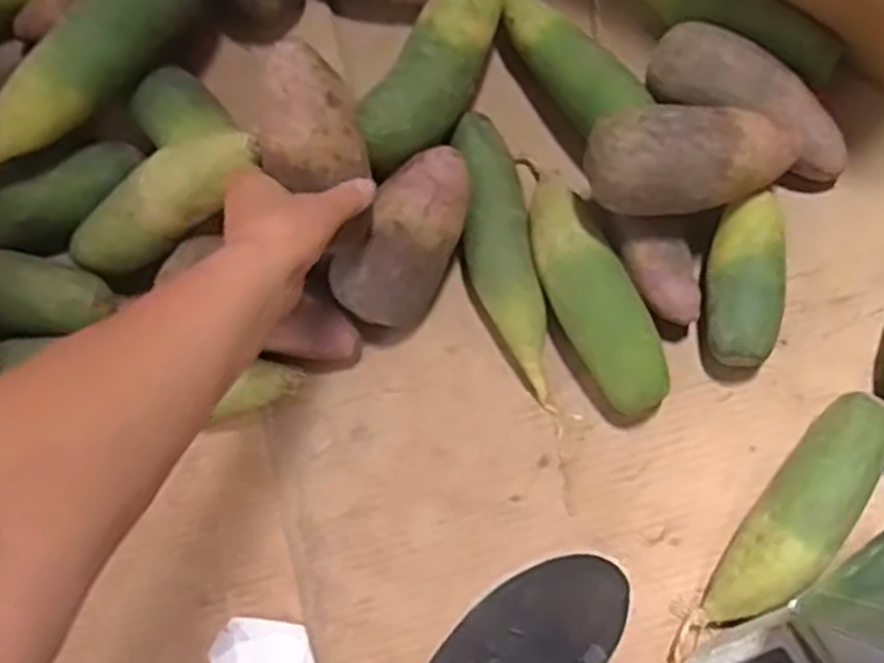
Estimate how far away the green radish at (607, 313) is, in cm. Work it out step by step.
Edges: (536, 186), (657, 407)
Physical size ≈ 18.7 cm
Size in pixels = √((657 - 536)² + (407 - 186)²) = 252 px
Focal length ≈ 840 px
Depth = focal length × physical size / size in pixels = 840 × 18.7 / 252 = 62.3 cm
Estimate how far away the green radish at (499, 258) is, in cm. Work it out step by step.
Edges: (479, 112), (538, 400)
Physical size ≈ 22.2 cm
Size in pixels = √((538 - 479)² + (400 - 112)²) = 294 px
Depth = focal length × physical size / size in pixels = 840 × 22.2 / 294 = 63.4 cm
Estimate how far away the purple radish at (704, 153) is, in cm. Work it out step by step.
Edges: (582, 160), (796, 160)
Physical size ≈ 15.0 cm
Size in pixels = 796 - 582 = 214 px
Depth = focal length × physical size / size in pixels = 840 × 15.0 / 214 = 58.9 cm
